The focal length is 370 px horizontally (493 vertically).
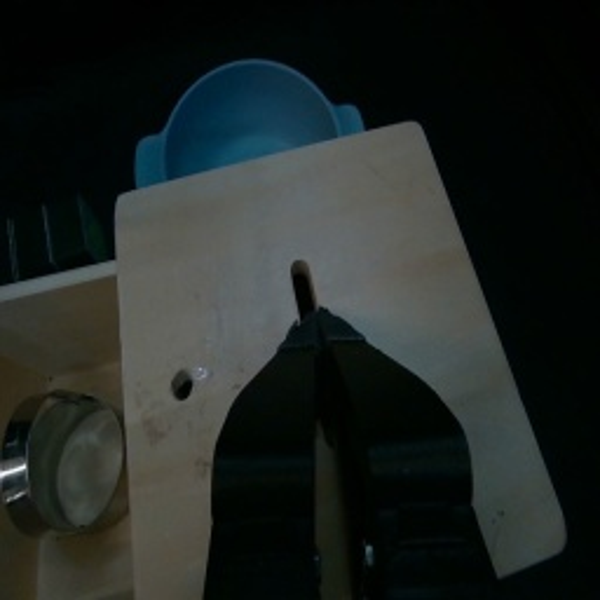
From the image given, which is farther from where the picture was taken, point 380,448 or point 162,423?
point 162,423

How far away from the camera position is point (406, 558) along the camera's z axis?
6.5cm

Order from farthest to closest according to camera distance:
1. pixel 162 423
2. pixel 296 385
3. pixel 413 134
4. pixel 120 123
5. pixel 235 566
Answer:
pixel 120 123, pixel 413 134, pixel 162 423, pixel 296 385, pixel 235 566

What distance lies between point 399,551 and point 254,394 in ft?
0.135

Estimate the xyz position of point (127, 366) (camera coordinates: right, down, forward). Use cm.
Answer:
(-6.0, 1.7, 12.9)

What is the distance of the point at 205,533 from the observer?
0.381 ft

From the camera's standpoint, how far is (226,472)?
7.1cm

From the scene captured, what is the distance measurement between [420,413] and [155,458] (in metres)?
0.088

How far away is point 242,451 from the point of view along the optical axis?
73mm

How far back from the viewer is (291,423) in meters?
0.079

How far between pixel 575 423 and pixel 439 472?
34.0cm

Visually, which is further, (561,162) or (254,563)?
(561,162)

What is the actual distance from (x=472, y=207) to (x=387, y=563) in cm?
35.5

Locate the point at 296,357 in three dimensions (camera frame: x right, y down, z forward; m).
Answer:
(0.000, 0.013, 0.110)

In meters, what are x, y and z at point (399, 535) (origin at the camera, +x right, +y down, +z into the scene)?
(0.019, 0.033, 0.068)

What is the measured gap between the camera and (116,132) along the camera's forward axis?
316 mm

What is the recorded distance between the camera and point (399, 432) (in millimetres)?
74

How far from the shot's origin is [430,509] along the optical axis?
0.070 metres

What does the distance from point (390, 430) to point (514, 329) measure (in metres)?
0.324

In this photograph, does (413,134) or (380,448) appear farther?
(413,134)

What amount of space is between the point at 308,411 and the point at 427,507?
2.8cm

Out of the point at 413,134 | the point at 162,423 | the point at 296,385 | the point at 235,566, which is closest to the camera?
the point at 235,566

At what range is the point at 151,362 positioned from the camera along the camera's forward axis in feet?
0.425
